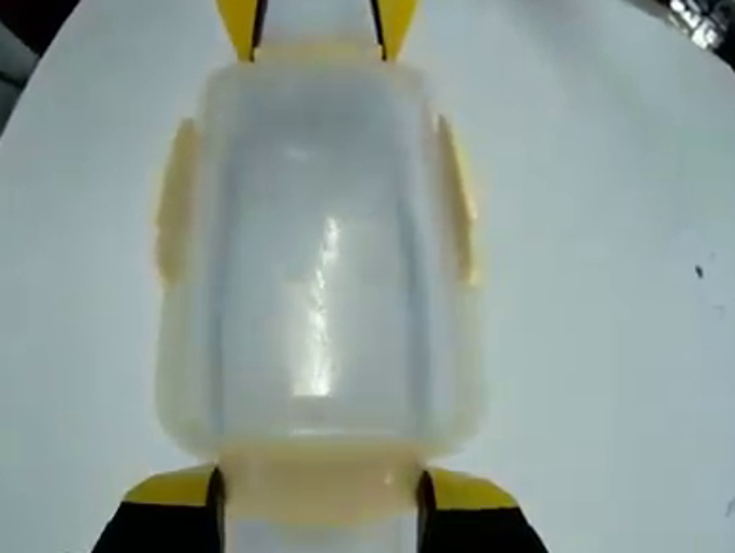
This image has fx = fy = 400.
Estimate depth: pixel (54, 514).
0.138 m
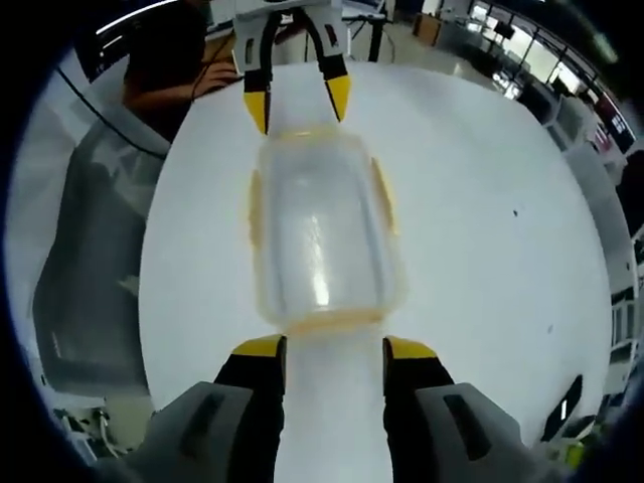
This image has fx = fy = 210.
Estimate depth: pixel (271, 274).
0.215 m
